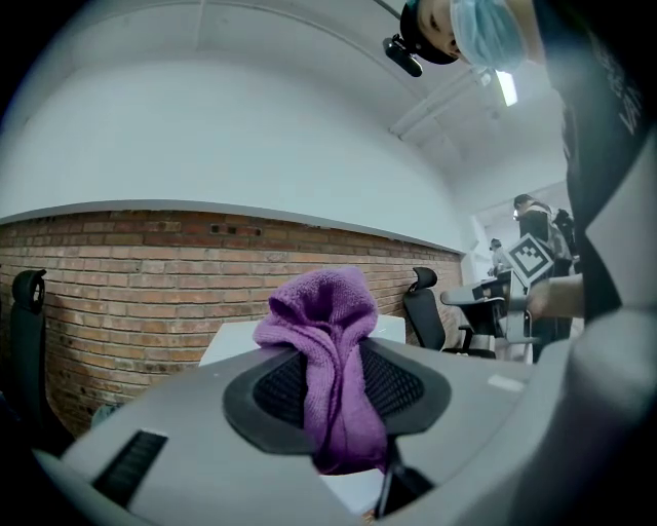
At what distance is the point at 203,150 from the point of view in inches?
18.24

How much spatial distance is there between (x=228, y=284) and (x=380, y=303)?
899 mm

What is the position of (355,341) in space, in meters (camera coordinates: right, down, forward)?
(0.017, 0.054, 0.099)

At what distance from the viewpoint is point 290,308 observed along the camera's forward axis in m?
0.096

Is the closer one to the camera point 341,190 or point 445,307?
point 341,190

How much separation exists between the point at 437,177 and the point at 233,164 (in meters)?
2.772

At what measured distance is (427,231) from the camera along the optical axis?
1313 mm

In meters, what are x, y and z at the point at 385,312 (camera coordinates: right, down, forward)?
(0.385, 0.350, 1.026)

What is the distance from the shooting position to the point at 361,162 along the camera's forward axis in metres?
0.973

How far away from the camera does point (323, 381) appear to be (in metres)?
0.089

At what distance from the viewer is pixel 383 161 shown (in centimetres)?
114.3

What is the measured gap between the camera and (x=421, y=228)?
124.9 cm

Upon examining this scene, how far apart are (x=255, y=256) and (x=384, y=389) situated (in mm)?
702

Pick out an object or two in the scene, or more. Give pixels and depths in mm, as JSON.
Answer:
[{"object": "purple cloth", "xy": [334, 353], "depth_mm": 94}]

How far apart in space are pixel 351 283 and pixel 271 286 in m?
0.644

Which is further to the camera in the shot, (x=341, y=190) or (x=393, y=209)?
(x=393, y=209)

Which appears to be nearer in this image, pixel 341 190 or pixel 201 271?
pixel 201 271

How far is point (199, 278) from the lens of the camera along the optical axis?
52.2 centimetres
